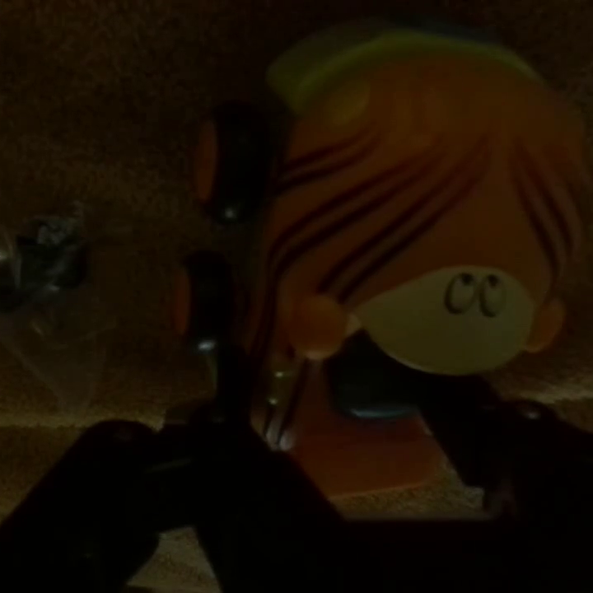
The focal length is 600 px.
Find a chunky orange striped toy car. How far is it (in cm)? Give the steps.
Location: (424, 179)
Edge pixels: (255, 367), (528, 66)
Span in the image = √((528 − 255)² + (367 − 66)²) = 406 px
Physical span ≈ 8.7 cm
Distance from the camera = focal length × physical span ÷ span in the image = 600 × 8.7 ÷ 406 = 12.9 cm
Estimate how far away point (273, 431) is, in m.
0.145
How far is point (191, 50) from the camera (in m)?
0.155
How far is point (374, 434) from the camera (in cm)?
15.1
